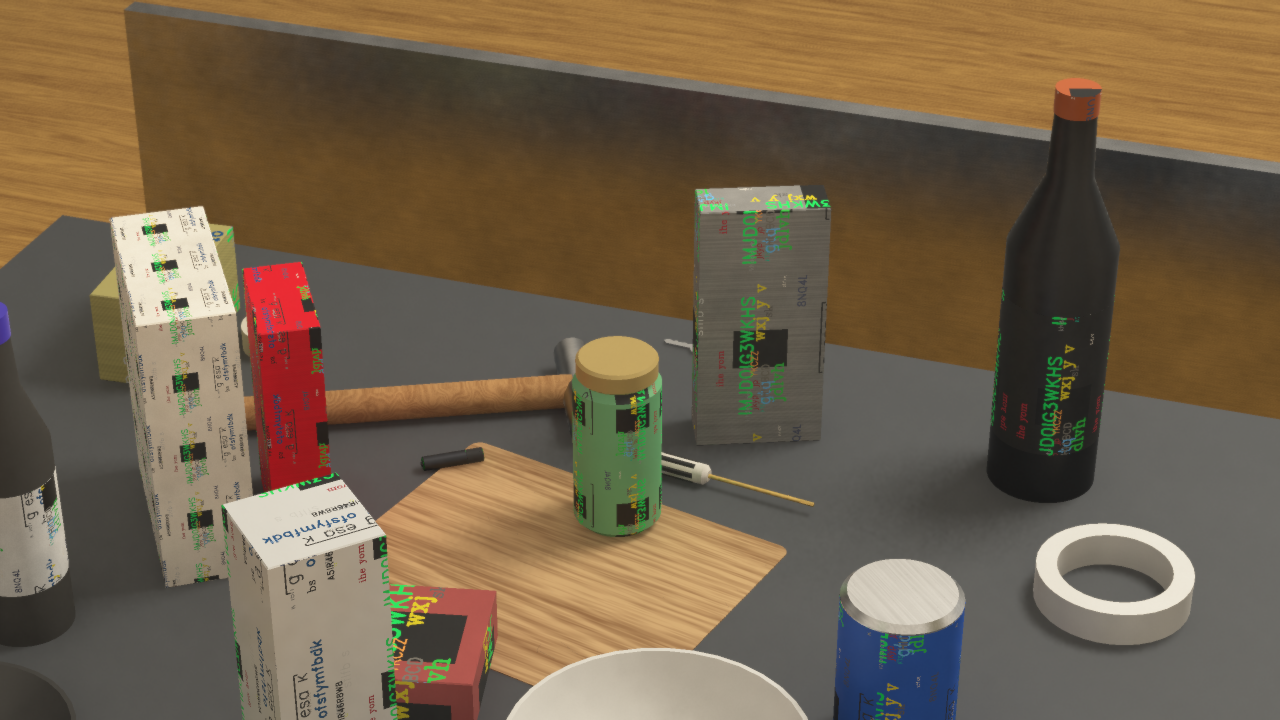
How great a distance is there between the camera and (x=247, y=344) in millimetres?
1923

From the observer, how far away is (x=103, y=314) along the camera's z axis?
1.866 metres

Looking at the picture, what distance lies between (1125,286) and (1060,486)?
0.316 m

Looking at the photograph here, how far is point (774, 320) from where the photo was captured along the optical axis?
177.1cm

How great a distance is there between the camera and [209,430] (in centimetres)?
161.8

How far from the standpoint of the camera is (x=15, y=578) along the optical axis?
1.586 metres

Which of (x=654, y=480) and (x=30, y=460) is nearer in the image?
(x=30, y=460)

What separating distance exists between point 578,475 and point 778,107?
0.462 meters

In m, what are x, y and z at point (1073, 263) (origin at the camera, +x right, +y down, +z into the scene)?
(0.287, -0.064, 1.662)

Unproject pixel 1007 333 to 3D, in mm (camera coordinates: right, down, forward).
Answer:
(251, -18, 1714)

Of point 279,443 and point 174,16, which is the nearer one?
point 279,443

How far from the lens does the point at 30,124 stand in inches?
152.28

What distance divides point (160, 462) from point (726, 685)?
1.306ft

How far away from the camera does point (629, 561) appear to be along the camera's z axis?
1.695 meters

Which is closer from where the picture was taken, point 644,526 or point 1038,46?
point 644,526

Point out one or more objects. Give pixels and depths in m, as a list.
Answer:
- box (286, 375): 1.640 m

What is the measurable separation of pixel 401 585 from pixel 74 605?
221 mm

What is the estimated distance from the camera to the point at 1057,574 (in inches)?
64.71
